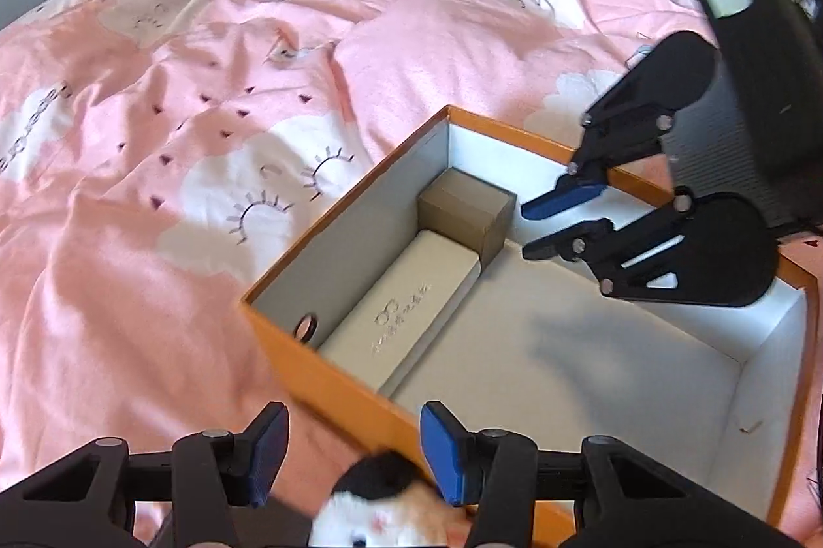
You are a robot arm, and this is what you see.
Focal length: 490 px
toward the plush dog, the camera-relative depth direction for the tan box at (x=458, y=207): closer
The answer for where the plush dog is vertically in the image relative to the tan box at (x=458, y=207) is down.
